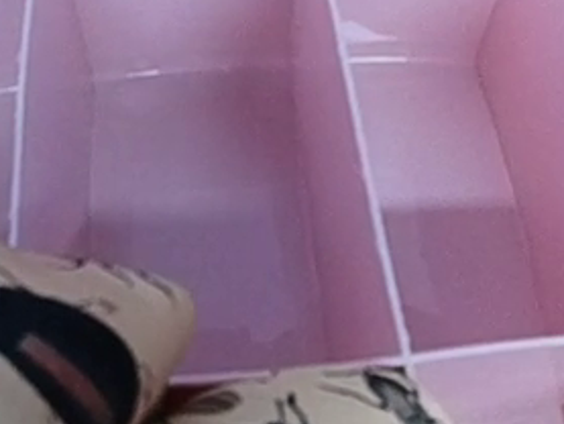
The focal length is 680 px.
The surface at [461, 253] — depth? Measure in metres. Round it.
about 0.18 metres
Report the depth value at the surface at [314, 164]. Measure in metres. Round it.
about 0.16 metres
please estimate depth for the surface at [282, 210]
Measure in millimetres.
about 177 millimetres
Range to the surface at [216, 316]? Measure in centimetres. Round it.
about 16 centimetres
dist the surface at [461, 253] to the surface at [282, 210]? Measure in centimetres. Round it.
about 5 centimetres
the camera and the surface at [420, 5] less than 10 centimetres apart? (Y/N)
N
